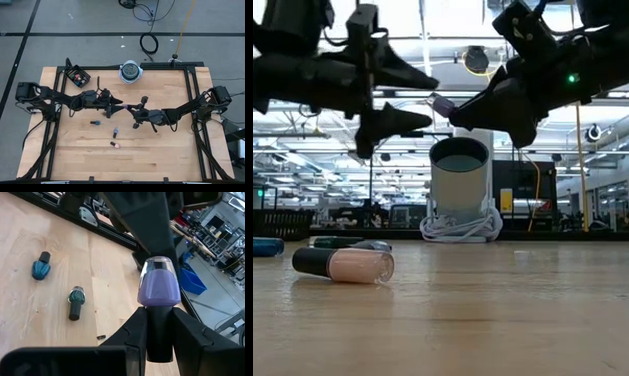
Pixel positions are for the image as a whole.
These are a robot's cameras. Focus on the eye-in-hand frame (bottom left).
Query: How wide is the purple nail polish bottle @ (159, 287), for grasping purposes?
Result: I'd put it at 23 millimeters.
